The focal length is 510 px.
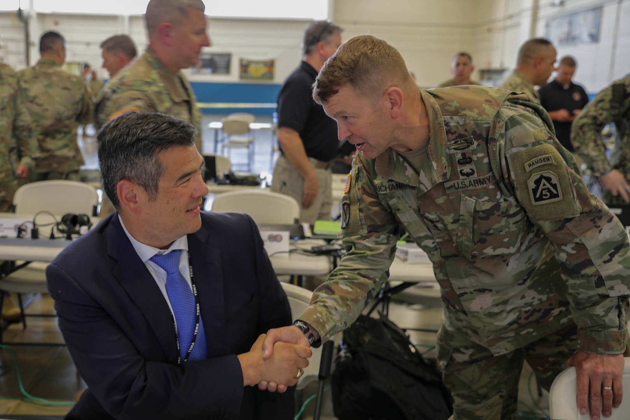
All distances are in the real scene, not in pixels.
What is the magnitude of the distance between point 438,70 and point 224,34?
526cm

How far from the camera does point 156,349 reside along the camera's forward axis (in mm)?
1270

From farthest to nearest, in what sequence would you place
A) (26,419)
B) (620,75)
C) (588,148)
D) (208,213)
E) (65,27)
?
(65,27)
(620,75)
(588,148)
(26,419)
(208,213)

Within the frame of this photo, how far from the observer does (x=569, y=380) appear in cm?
117

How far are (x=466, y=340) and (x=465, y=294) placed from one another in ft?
0.65

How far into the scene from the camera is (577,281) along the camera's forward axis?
1.29 meters

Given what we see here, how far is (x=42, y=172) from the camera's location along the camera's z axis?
3.97 metres

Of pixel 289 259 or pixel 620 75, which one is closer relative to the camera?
pixel 289 259

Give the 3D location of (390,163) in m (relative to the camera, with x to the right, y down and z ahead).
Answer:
(0.20, -0.12, 1.38)

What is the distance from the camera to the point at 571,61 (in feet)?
17.4

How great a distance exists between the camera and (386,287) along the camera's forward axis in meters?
2.77

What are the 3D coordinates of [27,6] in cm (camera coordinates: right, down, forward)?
(-611, -432, 1084)

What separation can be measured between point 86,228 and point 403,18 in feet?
36.2

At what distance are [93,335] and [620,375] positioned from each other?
123 centimetres

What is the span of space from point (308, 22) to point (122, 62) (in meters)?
8.44

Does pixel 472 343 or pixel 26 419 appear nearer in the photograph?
pixel 472 343

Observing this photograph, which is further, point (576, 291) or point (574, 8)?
point (574, 8)

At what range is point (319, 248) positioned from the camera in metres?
2.42

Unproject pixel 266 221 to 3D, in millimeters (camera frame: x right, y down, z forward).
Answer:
(-283, 67, 2982)

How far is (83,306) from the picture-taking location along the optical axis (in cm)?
118

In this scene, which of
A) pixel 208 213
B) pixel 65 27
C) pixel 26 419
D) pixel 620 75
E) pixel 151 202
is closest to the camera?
pixel 151 202

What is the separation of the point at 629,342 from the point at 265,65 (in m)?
12.1

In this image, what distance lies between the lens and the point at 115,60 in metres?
4.41
